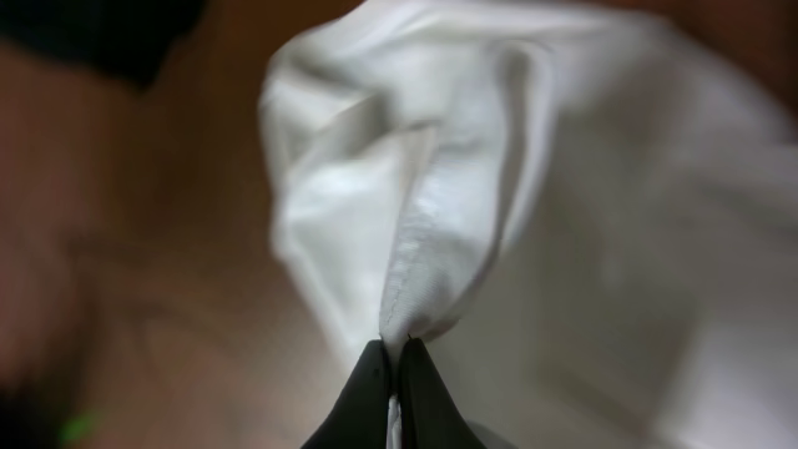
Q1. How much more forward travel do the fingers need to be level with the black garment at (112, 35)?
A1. Moving straight along its axis, the tool tip reaches the level of the black garment at (112, 35) after 23.7 centimeters.

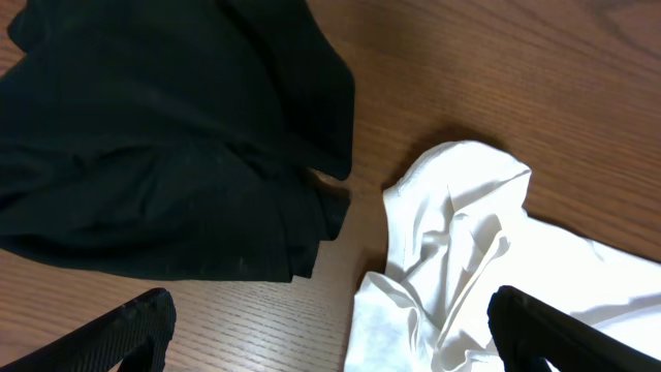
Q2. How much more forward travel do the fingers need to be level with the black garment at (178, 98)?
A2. Moving straight along its axis, the tool tip reaches the level of the black garment at (178, 98) after 17.7 centimeters.

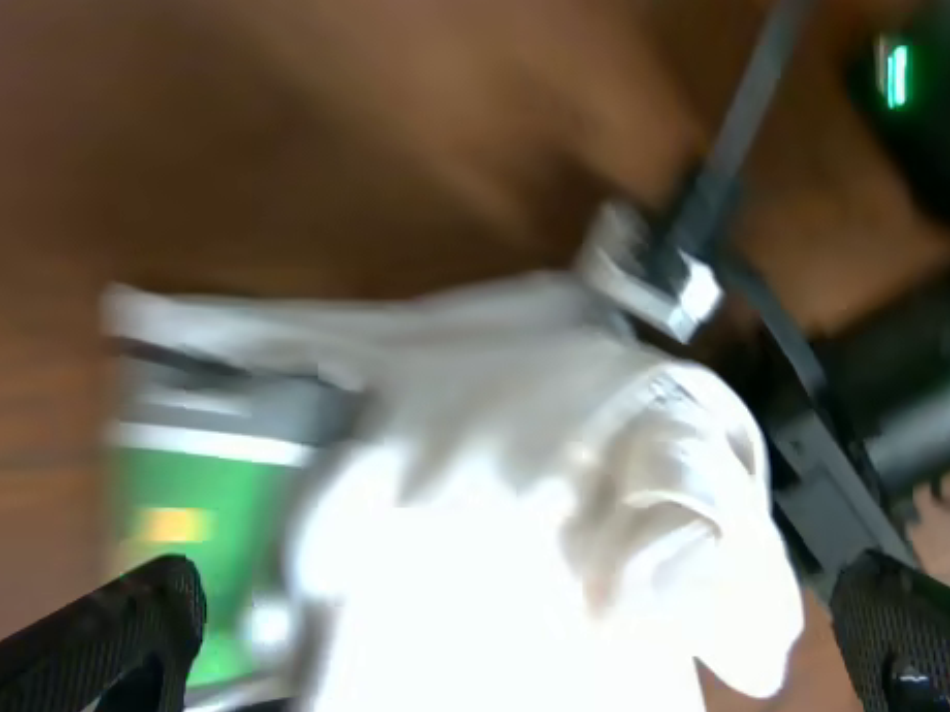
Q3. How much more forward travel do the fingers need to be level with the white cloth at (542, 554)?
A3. Moving straight along its axis, the tool tip reaches the level of the white cloth at (542, 554) after 7.7 centimeters.

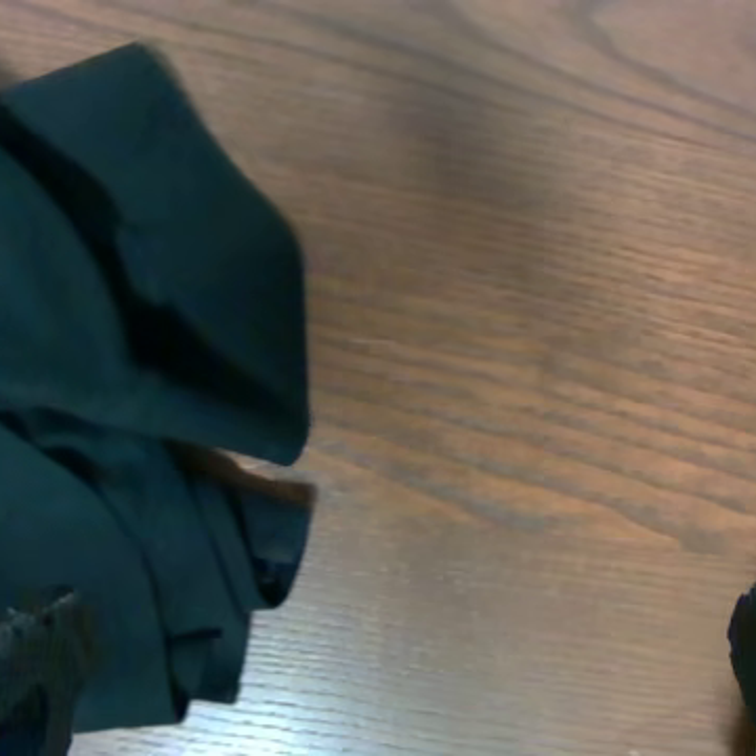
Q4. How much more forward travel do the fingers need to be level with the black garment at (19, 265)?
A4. Moving straight along its axis, the tool tip reaches the level of the black garment at (19, 265) after 15.1 centimeters.

